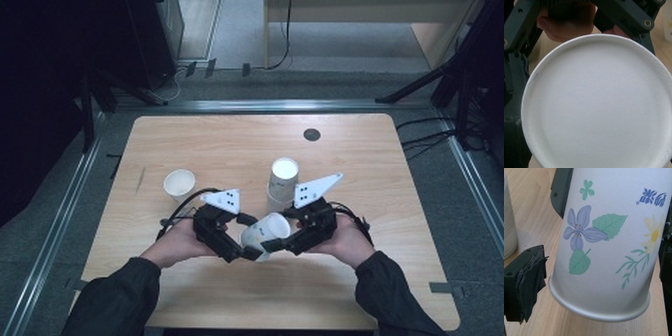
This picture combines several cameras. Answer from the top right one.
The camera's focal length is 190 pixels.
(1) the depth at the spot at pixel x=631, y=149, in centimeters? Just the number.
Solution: 6.9
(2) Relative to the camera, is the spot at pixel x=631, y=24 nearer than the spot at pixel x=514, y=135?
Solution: no
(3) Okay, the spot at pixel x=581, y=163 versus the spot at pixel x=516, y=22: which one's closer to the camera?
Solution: spot at pixel x=581, y=163
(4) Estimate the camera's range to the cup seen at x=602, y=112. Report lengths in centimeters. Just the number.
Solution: 7.1
